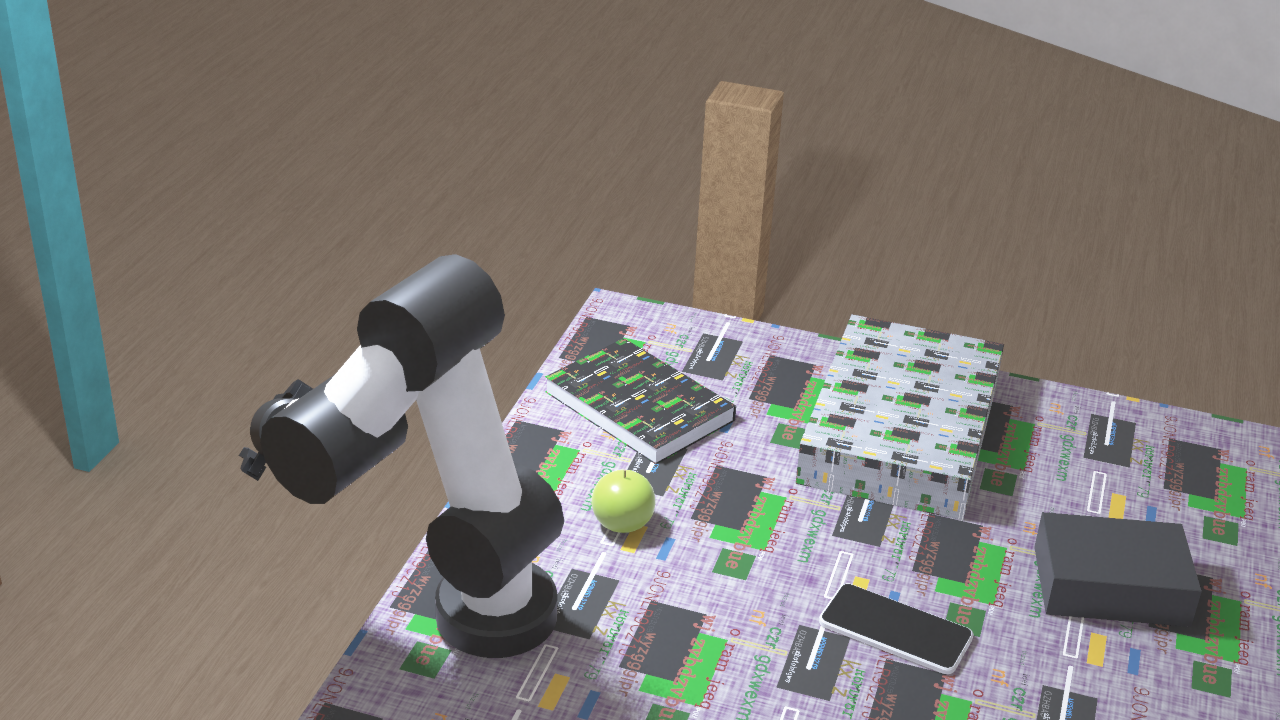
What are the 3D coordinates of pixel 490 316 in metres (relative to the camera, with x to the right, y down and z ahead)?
(-0.135, -0.039, 1.519)

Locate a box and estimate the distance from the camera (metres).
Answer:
(901, 417), 1.885 metres

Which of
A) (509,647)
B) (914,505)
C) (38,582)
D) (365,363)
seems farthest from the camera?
(38,582)

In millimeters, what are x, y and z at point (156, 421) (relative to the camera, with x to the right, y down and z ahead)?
(-860, 109, 3000)

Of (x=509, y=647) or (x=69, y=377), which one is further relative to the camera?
(x=69, y=377)

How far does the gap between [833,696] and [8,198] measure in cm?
266.5

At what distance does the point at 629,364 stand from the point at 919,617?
50.8 centimetres

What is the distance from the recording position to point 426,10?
4628 mm

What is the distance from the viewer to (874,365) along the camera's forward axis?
1971mm

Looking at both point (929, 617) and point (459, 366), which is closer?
point (459, 366)

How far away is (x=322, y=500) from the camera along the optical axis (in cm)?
151.5

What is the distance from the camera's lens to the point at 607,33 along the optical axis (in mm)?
4543

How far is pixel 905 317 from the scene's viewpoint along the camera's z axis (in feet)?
11.127

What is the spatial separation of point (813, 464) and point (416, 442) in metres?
1.274

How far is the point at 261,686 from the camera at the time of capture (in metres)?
2.467

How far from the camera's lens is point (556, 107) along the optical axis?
13.600ft

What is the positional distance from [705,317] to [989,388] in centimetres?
39.2

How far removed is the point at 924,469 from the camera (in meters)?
1.806
